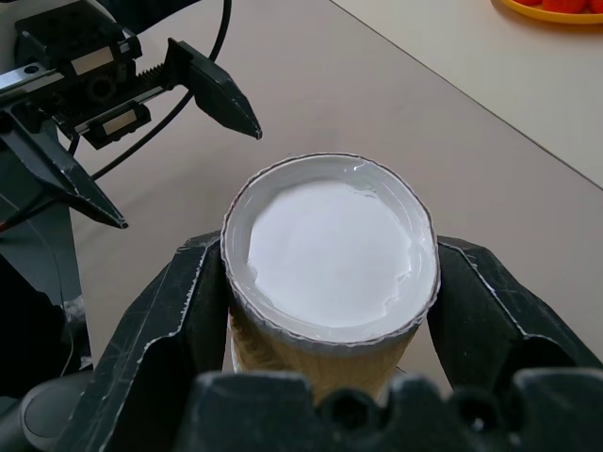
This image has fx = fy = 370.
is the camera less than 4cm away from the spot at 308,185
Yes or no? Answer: no
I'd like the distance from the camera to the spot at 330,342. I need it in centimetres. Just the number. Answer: 7.3
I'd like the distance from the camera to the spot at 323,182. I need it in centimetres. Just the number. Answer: 9.8
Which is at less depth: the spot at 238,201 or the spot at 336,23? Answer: spot at 238,201
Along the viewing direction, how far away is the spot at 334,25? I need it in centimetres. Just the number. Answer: 46.0
